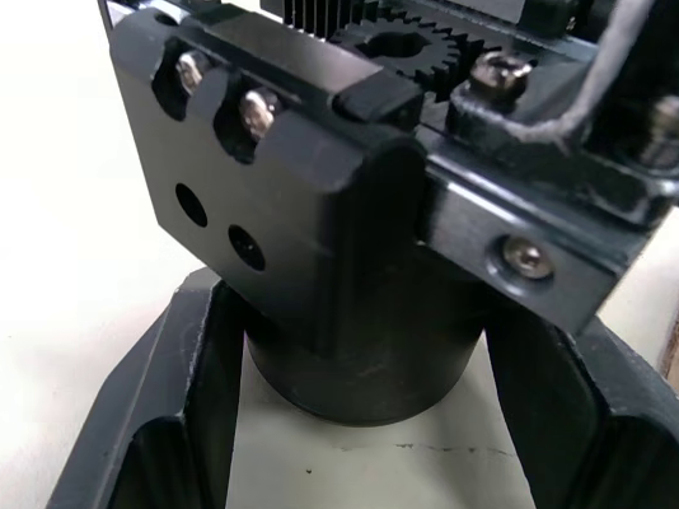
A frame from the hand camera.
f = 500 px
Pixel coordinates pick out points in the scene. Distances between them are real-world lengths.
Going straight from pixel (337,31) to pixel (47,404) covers 8.6 centimetres.
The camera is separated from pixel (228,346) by 7.4 centimetres.
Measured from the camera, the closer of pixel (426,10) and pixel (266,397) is pixel (426,10).
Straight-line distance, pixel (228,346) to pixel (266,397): 2.8 centimetres.
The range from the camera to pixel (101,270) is 11.3 centimetres.
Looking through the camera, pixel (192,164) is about 6.3 centimetres away.
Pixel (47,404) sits 9.3 centimetres from the camera.
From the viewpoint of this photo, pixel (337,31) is 6.7 centimetres away.
